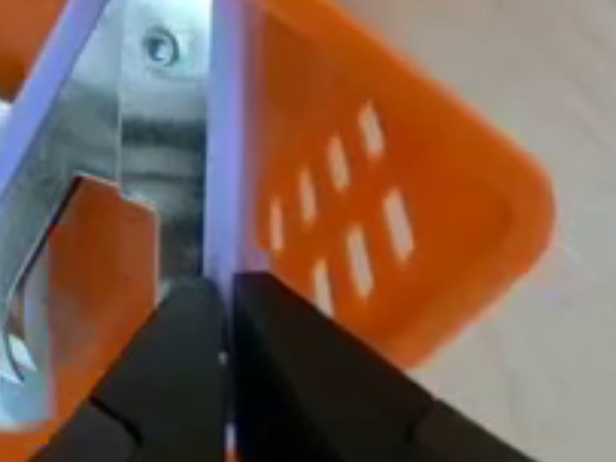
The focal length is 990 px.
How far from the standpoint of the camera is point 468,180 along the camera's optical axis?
4.16 inches

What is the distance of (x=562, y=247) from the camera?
0.17 meters

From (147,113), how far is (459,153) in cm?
3.6

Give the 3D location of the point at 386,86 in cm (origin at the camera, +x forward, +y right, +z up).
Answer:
(9.7, 0.7, 1.4)

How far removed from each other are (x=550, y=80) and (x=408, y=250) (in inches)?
2.07

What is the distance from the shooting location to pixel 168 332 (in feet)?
0.29

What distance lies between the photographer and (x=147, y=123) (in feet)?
0.37

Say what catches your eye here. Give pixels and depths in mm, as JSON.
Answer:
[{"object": "metal-jawed staple remover", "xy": [31, 174], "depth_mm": 115}]

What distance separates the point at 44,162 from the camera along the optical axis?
0.12 meters

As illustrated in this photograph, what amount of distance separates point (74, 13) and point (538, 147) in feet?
0.27

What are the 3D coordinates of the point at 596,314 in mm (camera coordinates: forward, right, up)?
(177, 47, -13)

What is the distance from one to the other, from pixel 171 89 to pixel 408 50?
5.4cm

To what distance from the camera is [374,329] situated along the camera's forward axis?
11.9 centimetres

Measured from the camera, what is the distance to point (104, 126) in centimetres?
11.4

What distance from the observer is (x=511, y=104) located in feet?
0.52
